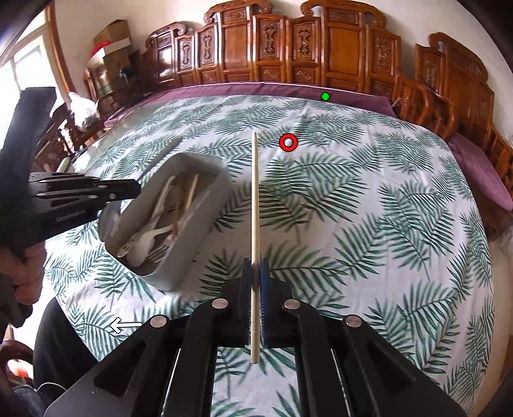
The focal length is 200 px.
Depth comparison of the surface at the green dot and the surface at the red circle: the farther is the surface at the green dot.
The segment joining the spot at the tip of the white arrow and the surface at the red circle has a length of 46 centimeters.
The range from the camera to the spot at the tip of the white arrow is 20 centimeters.
